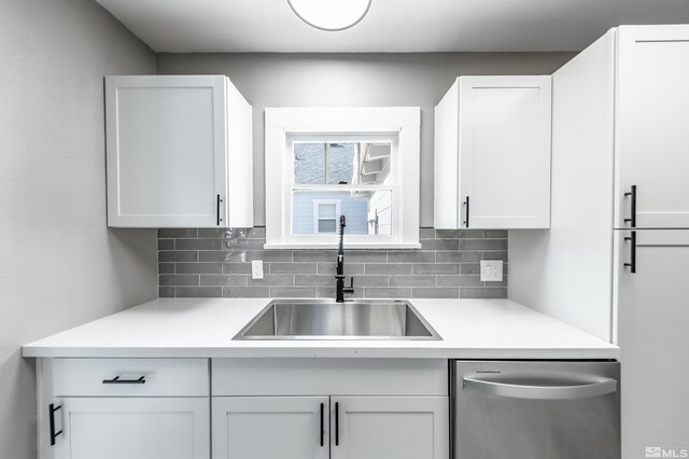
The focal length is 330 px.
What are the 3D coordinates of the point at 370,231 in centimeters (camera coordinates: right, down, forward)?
(17, 1, 208)

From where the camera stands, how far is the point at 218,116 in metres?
1.59

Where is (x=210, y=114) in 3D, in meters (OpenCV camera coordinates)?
(-0.64, -0.55, 1.59)

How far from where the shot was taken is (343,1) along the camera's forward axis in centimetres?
115

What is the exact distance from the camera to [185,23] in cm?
171

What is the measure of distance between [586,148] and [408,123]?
3.01 feet

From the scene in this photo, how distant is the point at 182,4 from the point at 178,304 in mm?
1527

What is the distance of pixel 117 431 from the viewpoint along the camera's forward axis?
4.06 feet

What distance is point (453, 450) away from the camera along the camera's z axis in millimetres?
1233

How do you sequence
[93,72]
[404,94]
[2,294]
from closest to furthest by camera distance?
[2,294] → [93,72] → [404,94]

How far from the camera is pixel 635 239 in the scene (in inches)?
47.6

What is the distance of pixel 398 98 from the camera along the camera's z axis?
6.60 ft

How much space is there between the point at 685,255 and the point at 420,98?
1427 millimetres

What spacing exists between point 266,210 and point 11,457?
143cm

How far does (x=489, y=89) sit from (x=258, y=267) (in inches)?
62.2

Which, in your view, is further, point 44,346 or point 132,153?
point 132,153

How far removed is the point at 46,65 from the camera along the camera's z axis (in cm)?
131

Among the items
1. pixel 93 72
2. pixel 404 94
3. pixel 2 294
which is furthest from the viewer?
pixel 404 94

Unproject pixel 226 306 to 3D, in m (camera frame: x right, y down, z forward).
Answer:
(-0.66, 0.43, 1.84)

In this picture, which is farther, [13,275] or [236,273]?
[236,273]

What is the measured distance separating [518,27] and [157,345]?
2.26 m

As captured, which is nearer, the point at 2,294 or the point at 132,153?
the point at 2,294

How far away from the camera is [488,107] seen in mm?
1619
